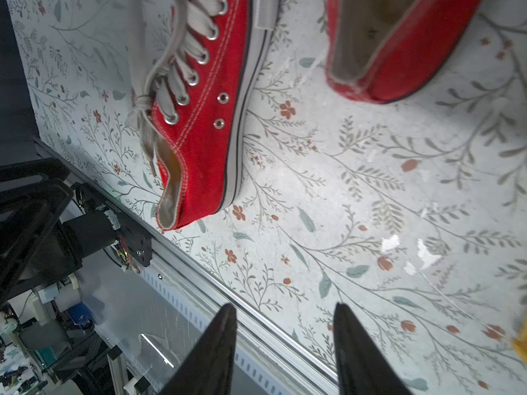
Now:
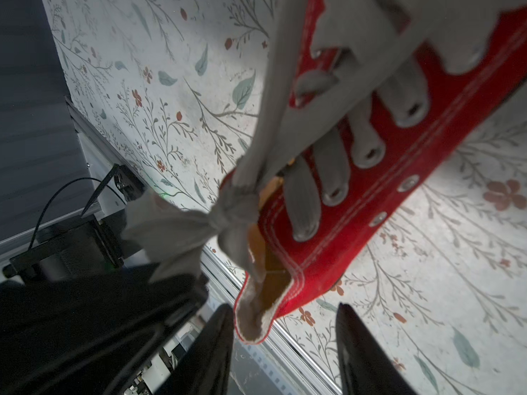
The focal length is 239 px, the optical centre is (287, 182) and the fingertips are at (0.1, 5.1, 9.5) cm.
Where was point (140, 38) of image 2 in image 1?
[99, 70]
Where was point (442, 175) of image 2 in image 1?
[263, 109]
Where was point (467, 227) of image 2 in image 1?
[281, 135]
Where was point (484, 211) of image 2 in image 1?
[283, 122]
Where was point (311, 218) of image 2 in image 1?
[172, 110]
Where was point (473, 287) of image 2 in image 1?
[295, 172]
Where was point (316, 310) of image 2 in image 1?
[235, 245]
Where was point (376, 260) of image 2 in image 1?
[254, 179]
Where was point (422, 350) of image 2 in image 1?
[291, 236]
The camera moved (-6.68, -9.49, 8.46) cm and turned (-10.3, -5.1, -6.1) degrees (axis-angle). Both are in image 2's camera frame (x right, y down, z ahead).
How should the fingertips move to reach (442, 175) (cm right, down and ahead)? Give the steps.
In image 1: (263, 109)
Lens distortion: small
Corrected for the turn = (263, 109) rotated by (10.3, 5.1, 6.1) degrees = (294, 58)
Shift in x = 294 - 442 = -148 px
Pixels from centre = 294 - 287 = 7 px
Depth = (focal length × move right - pixels from centre × move ahead) / shift = (239 × (-6.68) - 7 × 8.46) / (-148) = (-1596.52 - 59.22) / (-148) = -1655.74 / (-148) = 11.2 cm
Right of the camera = (x - centre x) × depth / focal length = (442 - 287) × 11.2 / 239 = 7.3 cm
Down from the camera = (y - centre y) × depth / focal length = (175 - 182) × 11.2 / 239 = -0.3 cm
Offset = (right, down, depth) - fingertips = (7.3, -0.3, 11.2) - (0.1, 5.1, 9.5) = (7.2, -5.4, 1.7) cm
Between the fingers? no
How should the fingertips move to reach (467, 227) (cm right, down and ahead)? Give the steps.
In image 1: (281, 135)
Lens distortion: small
Corrected for the turn = (281, 135) rotated by (10.3, 5.1, 6.1) degrees = (310, 89)
Shift in x = 310 - 467 = -157 px
Pixels from centre = 310 - 287 = 23 px
Depth = (focal length × move right - pixels from centre × move ahead) / shift = (239 × (-6.68) - 23 × 8.46) / (-157) = (-1596.52 - 194.58) / (-157) = -1791.1 / (-157) = 11.4 cm
Right of the camera = (x - centre x) × depth / focal length = (467 - 287) × 11.4 / 239 = 8.6 cm
Down from the camera = (y - centre y) × depth / focal length = (227 - 182) × 11.4 / 239 = 2.1 cm
Offset = (right, down, depth) - fingertips = (8.6, 2.1, 11.4) - (0.1, 5.1, 9.5) = (8.5, -3.0, 1.9) cm
Between the fingers? no
